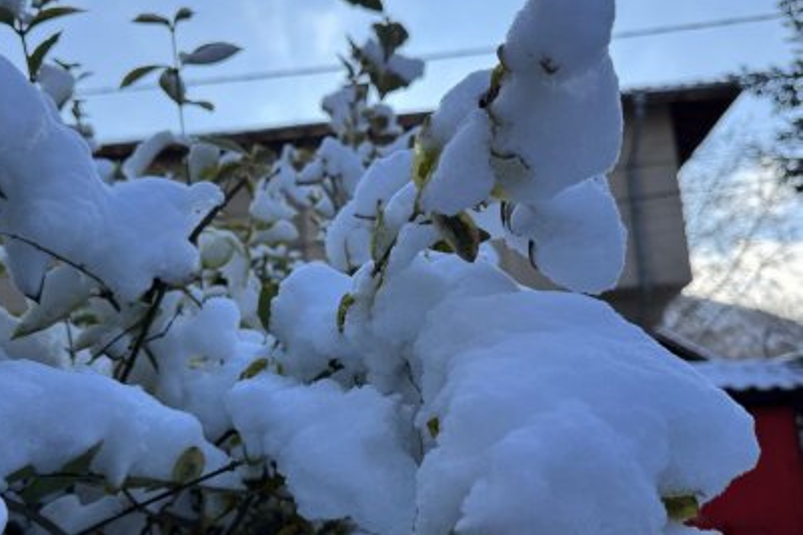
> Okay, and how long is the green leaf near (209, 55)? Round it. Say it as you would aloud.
six centimetres
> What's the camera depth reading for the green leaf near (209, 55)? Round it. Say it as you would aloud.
one hundred forty-seven centimetres
